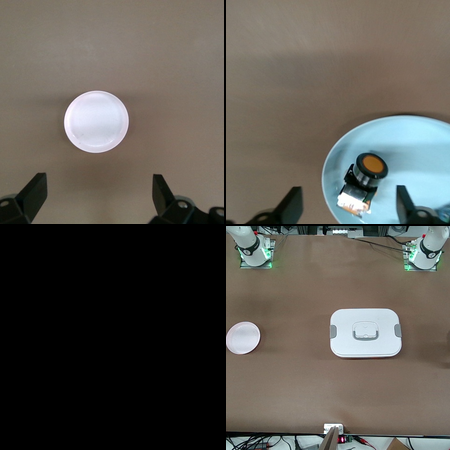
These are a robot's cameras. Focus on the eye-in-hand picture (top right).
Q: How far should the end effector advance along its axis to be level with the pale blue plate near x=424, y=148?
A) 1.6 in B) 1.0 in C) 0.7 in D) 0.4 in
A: A
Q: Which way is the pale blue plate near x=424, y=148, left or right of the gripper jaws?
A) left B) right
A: B
